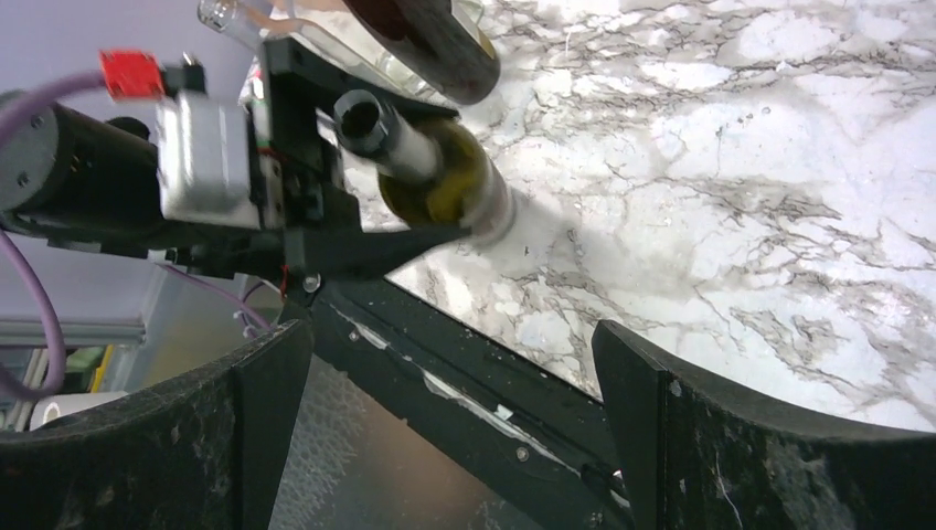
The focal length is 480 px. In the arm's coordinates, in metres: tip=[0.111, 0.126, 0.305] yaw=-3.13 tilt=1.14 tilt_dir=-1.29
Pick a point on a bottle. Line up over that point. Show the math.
Bottle: pixel (443, 187)
Going straight down, the gripper lands at: (646, 347)
Error right in the image ≈ -0.085 m
Error up in the image ≈ 0.101 m
Image right, in the arm's axes = (cos(yaw), sin(yaw)) = (cos(-3.13), sin(-3.13)) = (-1.000, -0.012)
Image up, in the arm's axes = (-sin(yaw), cos(yaw)) = (0.012, -1.000)
Move = error right * image right + error up * image up = -0.085 * (-1.000, -0.012) + 0.101 * (0.012, -1.000) = (0.086, -0.100) m
Target = tip + move = (0.111, 0.126) + (0.086, -0.100) = (0.197, 0.026) m
Length of the move = sqrt(0.086^2 + (-0.100)^2) = 0.132 m
Lined up before moving (within 0.02 m)? 0.132 >= 0.02, so no
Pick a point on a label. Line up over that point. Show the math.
Label: pixel (479, 33)
Going straight down, the gripper lands at: (646, 347)
Error right in the image ≈ -0.125 m
Error up in the image ≈ 0.308 m
Image right, in the arm's axes = (cos(yaw), sin(yaw)) = (cos(-3.13), sin(-3.13)) = (-1.000, -0.012)
Image up, in the arm's axes = (-sin(yaw), cos(yaw)) = (0.012, -1.000)
Move = error right * image right + error up * image up = -0.125 * (-1.000, -0.012) + 0.308 * (0.012, -1.000) = (0.129, -0.306) m
Target = tip + move = (0.111, 0.126) + (0.129, -0.306) = (0.240, -0.180) m
Length of the move = sqrt(0.129^2 + (-0.306)^2) = 0.332 m
Lined up before moving (within 0.02 m)? 0.332 >= 0.02, so no
